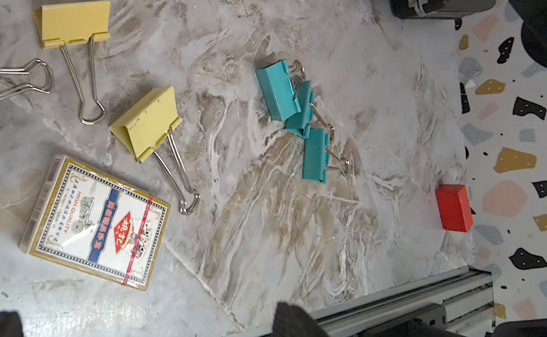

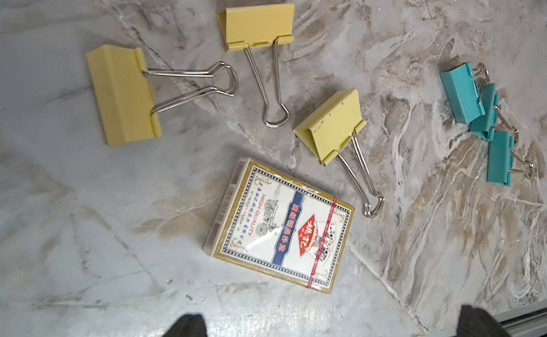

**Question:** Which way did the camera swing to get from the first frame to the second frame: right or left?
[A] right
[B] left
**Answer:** B

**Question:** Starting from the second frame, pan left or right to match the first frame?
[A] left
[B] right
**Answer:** B

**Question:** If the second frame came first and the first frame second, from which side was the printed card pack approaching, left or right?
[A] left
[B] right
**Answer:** B

